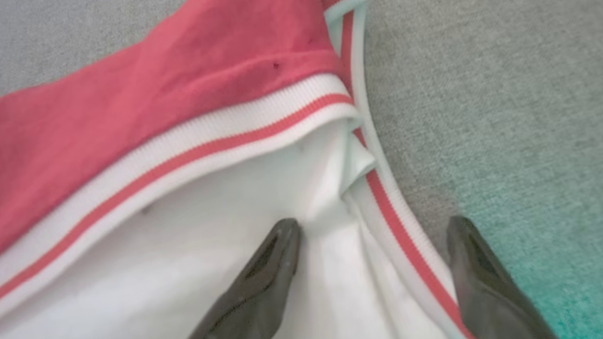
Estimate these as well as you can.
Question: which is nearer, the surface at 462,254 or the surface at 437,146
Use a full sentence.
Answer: Of the surface at 462,254 and the surface at 437,146, the one in front from the camera's view is the surface at 462,254.

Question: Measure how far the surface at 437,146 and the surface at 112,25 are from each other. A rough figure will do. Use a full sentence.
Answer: The actual distance between the surface at 437,146 and the surface at 112,25 is close to 0.16 m.

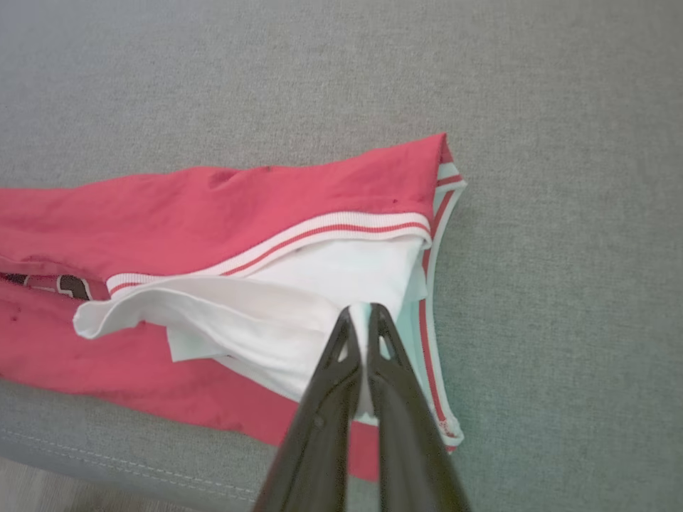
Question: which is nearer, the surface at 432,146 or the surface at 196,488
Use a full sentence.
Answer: Of the surface at 432,146 and the surface at 196,488, the one in front from the camera's view is the surface at 432,146.

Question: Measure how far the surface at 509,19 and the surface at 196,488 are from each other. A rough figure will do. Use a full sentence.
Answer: The actual distance between the surface at 509,19 and the surface at 196,488 is close to 0.37 m.

